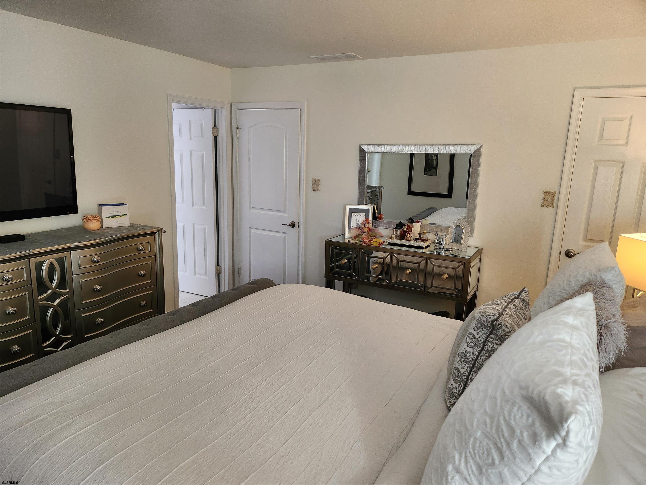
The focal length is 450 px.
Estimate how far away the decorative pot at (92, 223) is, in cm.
331.0
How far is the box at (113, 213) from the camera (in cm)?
347.9
